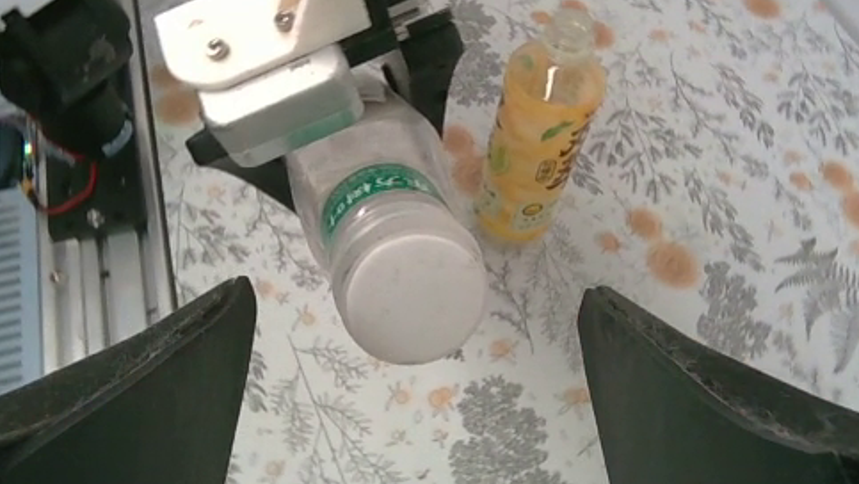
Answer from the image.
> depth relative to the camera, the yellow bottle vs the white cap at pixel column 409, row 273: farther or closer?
farther
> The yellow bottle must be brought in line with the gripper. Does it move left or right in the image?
left
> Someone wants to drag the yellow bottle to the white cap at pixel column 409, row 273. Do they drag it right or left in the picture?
left
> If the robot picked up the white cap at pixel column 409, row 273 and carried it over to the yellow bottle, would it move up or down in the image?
up
